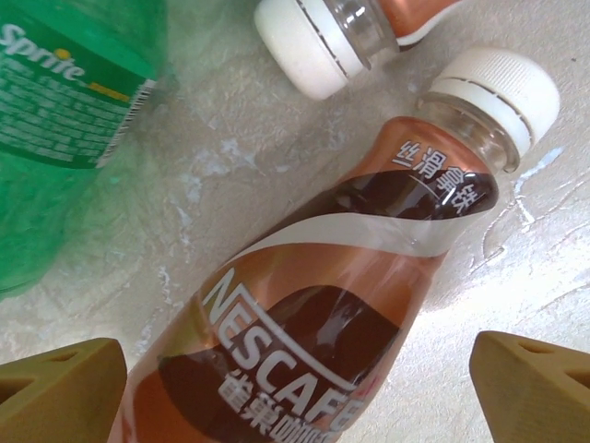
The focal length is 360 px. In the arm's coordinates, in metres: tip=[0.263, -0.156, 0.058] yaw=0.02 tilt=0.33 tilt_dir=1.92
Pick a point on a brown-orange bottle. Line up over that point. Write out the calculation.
Brown-orange bottle: at (281, 350)
Going straight down, the gripper lands at: (294, 350)
Error right in the picture ~ -0.001 m
Error up in the picture ~ 0.008 m
Picture right, in the arm's axes = (cos(yaw), sin(yaw)) = (cos(0.02), sin(0.02)) = (1.000, 0.020)
Picture up, in the arm's axes = (-sin(yaw), cos(yaw)) = (-0.020, 1.000)
Move = error right * picture right + error up * picture up = -0.001 * (1.000, 0.020) + 0.008 * (-0.020, 1.000) = (-0.001, 0.008) m
New position = tip + move = (0.263, -0.156) + (-0.001, 0.008) = (0.262, -0.148) m
Length of the move = sqrt((-0.001)**2 + 0.008**2) = 0.008 m
Lined up already (within 0.02 m)? 0.008 < 0.02, so yes
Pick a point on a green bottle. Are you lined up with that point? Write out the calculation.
Green bottle: at (83, 60)
Going straight down, the gripper lands at: (294, 350)
Error right in the picture ~ -0.049 m
Error up in the picture ~ 0.072 m
Picture right, in the arm's axes = (cos(yaw), sin(yaw)) = (cos(0.02), sin(0.02)) = (1.000, 0.020)
Picture up, in the arm's axes = (-sin(yaw), cos(yaw)) = (-0.020, 1.000)
Move = error right * picture right + error up * picture up = -0.049 * (1.000, 0.020) + 0.072 * (-0.020, 1.000) = (-0.050, 0.071) m
New position = tip + move = (0.263, -0.156) + (-0.050, 0.071) = (0.213, -0.085) m
Length of the move = sqrt((-0.050)**2 + 0.071**2) = 0.087 m
Lined up (within 0.02 m)? 0.087 >= 0.02, so no
